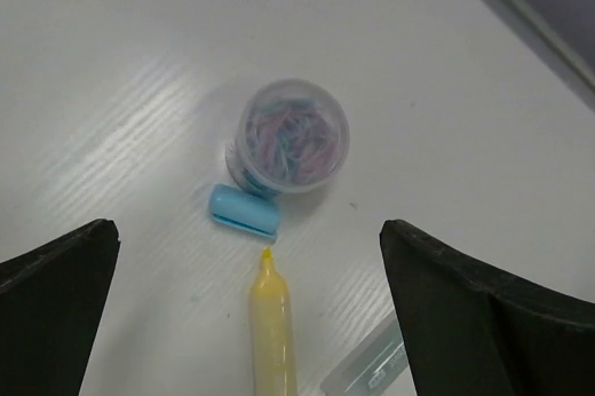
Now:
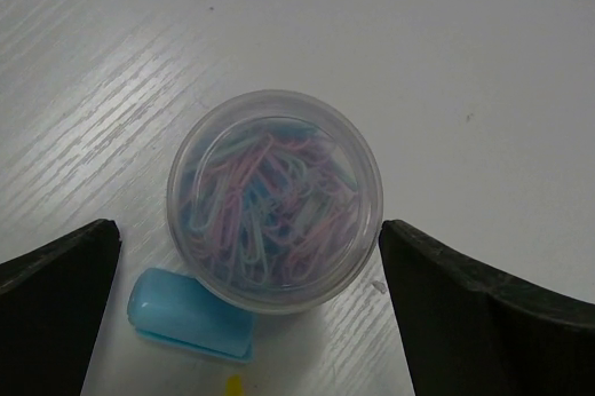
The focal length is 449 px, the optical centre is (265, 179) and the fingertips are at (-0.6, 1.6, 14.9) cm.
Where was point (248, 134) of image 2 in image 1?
[277, 104]
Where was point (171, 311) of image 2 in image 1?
[232, 204]
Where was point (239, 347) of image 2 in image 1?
[271, 227]
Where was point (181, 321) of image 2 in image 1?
[238, 210]
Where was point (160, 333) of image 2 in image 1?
[227, 217]
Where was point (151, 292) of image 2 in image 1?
[221, 194]
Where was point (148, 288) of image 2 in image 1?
[219, 192]
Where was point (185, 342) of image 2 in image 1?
[240, 223]
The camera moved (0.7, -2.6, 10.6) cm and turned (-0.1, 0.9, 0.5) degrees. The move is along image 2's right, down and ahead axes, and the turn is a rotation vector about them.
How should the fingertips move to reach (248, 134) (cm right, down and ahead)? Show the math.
In image 1: (277, 104)
Lens distortion: small
With the camera's turn undone = (277, 104) rotated by (0.1, -0.9, -0.5) degrees = (269, 103)
Disparity in y = 103 - 134 = -31 px
Pixels from centre = 103 - 179 = -76 px
Depth = (focal length × move down - pixels from centre × move ahead) / disparity = (449 × (-2.6) - (-76) × 10.6) / (-31) = (-1167.4 - (-805.6)) / (-31) = -361.8 / (-31) = 11.7 cm
Right of the camera = (x - centre x) × depth / focal length = (248 - 265) × 11.7 / 449 = -0.4 cm
Down from the camera = (y - centre y) × depth / focal length = (134 - 179) × 11.7 / 449 = -1.2 cm
From the fingertips = (right, down, depth) - fingertips = (-0.4, -1.2, 11.7) - (-0.6, 1.6, 14.9) = (0.2, -2.8, -3.2) cm
Would closing now pinch that exact spot? no
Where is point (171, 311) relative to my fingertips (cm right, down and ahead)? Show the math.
In image 1: (232, 204)
Lens distortion: small
With the camera's turn undone = (232, 204) rotated by (0.1, -0.9, -0.5) degrees = (225, 204)
Disparity in y = 204 - 311 = -107 px
Pixels from centre = 204 - 179 = 25 px
Depth = (focal length × move down - pixels from centre × move ahead) / disparity = (449 × (-2.6) - 25 × 10.6) / (-107) = (-1167.4 - 265) / (-107) = -1432.4 / (-107) = 13.4 cm
Right of the camera = (x - centre x) × depth / focal length = (171 - 265) × 13.4 / 449 = -2.8 cm
Down from the camera = (y - centre y) × depth / focal length = (311 - 179) × 13.4 / 449 = 3.9 cm
From the fingertips = (right, down, depth) - fingertips = (-2.8, 3.9, 13.4) - (-0.6, 1.6, 14.9) = (-2.2, 2.3, -1.5) cm
Would closing now pinch that exact spot? maybe
